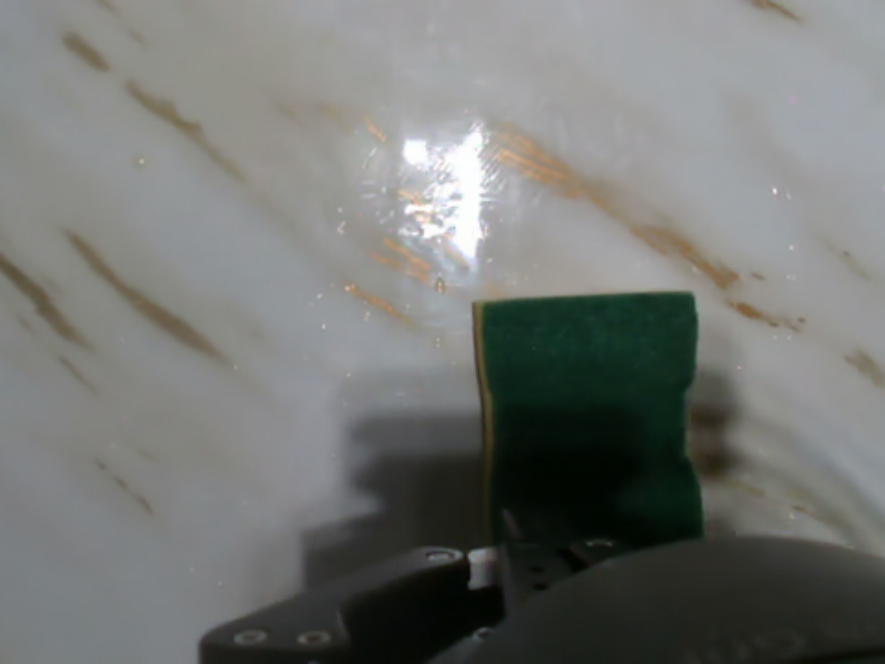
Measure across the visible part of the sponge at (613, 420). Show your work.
True size ≈ 6.5 cm
Edge pixels: (483, 426), (684, 418)
Size in pixels = √((684 - 483)² + (426 - 418)²) = 201 px
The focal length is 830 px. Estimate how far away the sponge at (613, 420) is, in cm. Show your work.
Depth = focal length × true size / size in pixels = 830 × 6.5 / 201 = 26.8 cm
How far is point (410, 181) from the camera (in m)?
0.30
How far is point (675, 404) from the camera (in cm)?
27.2
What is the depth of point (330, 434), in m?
0.31
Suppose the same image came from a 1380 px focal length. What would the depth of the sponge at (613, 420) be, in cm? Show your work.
Depth = focal length × true size / size in pixels = 1380 × 6.5 / 201 = 44.6 cm
